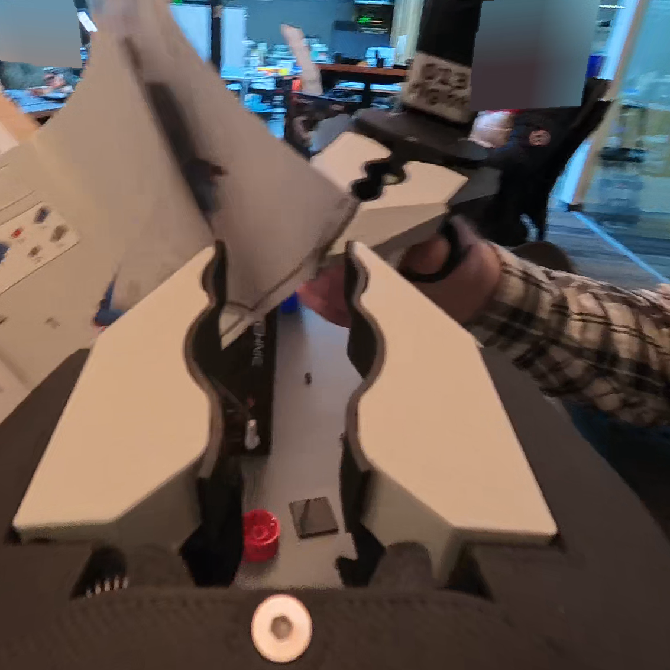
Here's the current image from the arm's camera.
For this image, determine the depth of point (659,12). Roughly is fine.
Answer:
About 131 in from the camera.
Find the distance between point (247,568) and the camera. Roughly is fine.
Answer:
Approximately 14 in.
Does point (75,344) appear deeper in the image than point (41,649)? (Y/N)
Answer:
Y.
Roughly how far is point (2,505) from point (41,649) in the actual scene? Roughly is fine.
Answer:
Just about 1 in.
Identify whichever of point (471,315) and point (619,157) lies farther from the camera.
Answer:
It would be point (619,157).
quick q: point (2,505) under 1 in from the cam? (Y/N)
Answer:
N.
